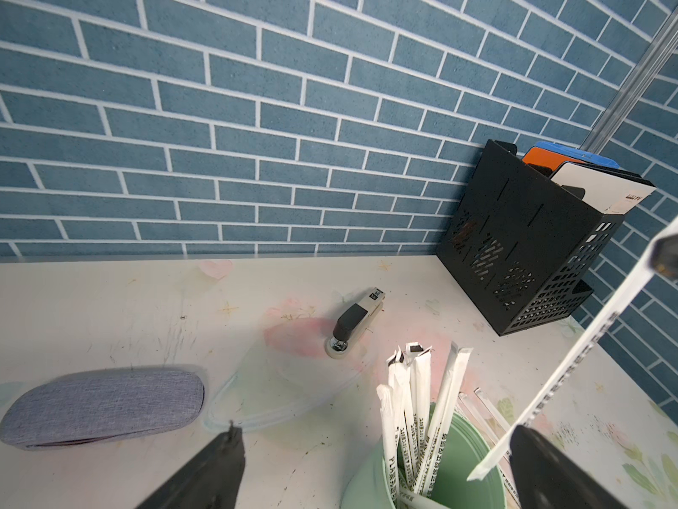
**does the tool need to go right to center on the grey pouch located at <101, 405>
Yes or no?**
no

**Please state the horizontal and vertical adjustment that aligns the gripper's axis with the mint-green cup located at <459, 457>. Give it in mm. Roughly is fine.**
right by 72, then down by 154

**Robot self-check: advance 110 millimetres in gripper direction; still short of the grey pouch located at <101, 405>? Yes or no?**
yes

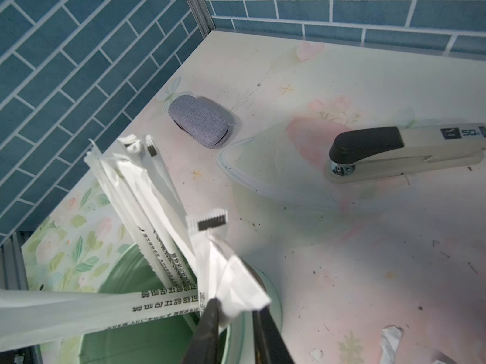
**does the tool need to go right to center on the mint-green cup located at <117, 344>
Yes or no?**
no

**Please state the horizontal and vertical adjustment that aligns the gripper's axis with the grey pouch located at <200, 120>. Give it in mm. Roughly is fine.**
left by 58, then up by 25

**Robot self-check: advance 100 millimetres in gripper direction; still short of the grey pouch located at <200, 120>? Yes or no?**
yes

